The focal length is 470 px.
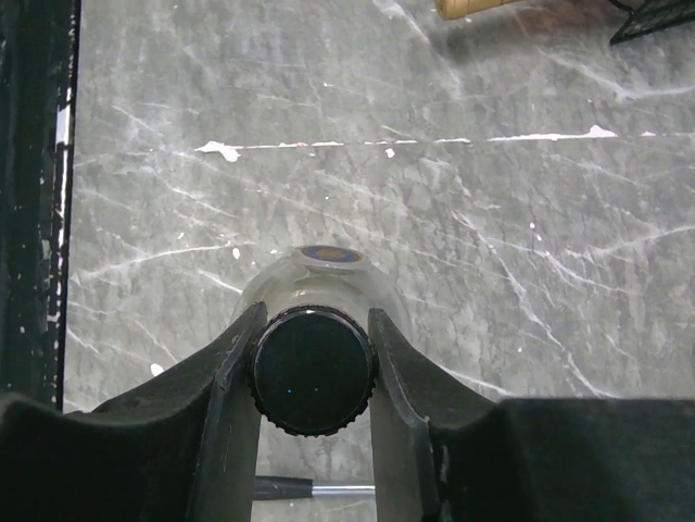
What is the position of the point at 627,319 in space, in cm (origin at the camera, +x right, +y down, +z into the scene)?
(20.8, 4.3, 35.4)

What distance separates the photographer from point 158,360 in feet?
1.160

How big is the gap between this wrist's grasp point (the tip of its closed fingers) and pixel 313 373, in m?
0.045

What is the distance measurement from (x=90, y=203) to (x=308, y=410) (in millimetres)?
338

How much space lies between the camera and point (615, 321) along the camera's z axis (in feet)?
1.160

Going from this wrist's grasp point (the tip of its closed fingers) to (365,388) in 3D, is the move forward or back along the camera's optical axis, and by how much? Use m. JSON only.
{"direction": "back", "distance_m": 0.045}

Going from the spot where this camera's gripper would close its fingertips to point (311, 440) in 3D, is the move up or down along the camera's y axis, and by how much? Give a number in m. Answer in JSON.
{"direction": "down", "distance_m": 0.114}

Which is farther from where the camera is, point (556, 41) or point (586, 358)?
point (556, 41)

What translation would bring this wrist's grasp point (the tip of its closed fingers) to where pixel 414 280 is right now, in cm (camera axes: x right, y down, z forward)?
(6.0, -0.4, 20.9)

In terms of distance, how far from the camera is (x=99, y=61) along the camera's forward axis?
38.1cm

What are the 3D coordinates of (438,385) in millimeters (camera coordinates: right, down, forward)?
(16, 22, 85)

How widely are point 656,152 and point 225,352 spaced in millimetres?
390

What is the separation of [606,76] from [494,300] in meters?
0.200

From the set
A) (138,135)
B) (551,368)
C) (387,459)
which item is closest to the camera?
(387,459)

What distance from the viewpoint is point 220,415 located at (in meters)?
0.084

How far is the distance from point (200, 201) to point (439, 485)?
13.54 inches

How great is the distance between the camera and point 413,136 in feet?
1.216

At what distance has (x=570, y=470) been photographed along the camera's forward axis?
3.1cm

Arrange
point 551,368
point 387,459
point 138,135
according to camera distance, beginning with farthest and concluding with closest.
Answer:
point 138,135
point 551,368
point 387,459

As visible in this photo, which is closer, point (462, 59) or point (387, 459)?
point (387, 459)

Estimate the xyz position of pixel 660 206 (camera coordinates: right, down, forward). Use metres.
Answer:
(0.239, -0.042, 0.363)

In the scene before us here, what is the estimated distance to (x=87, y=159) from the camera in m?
0.372

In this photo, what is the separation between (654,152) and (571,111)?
70 mm

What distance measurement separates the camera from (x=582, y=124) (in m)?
0.370

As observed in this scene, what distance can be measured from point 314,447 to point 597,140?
31.9 cm

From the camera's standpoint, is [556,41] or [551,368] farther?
[556,41]

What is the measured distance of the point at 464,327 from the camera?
35.4 cm
